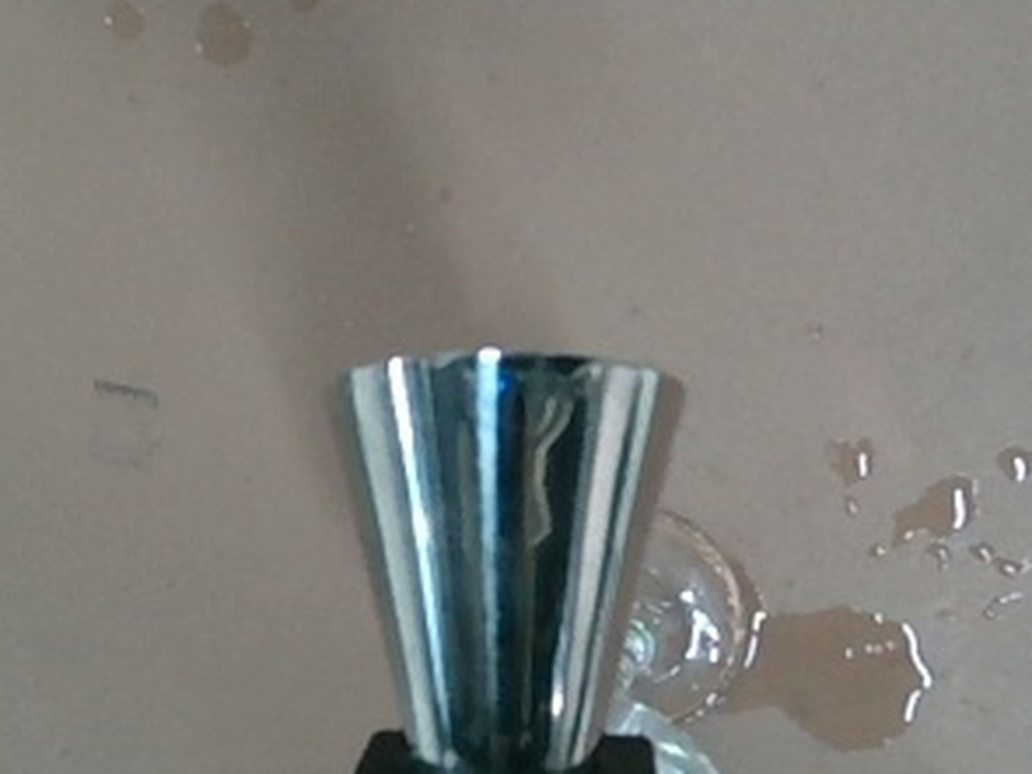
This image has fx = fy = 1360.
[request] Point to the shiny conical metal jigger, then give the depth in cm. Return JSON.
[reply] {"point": [509, 551], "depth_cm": 13.4}
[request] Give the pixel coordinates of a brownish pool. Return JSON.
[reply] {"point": [844, 677]}
